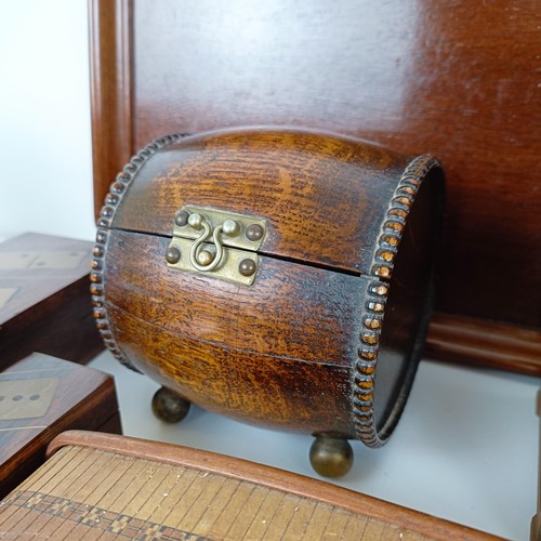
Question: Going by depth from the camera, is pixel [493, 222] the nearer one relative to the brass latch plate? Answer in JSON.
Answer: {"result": false}

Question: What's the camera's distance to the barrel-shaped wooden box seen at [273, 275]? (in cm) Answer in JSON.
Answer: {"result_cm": 35.6}

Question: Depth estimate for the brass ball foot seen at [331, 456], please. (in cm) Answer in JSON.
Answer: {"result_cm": 40.2}

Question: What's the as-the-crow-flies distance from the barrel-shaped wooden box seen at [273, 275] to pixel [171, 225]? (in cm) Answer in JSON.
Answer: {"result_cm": 5.1}

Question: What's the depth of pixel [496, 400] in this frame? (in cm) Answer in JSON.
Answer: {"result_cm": 47.7}

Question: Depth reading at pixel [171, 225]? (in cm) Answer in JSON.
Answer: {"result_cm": 37.6}

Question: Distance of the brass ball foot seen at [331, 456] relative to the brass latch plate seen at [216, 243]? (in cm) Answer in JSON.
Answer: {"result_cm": 11.2}

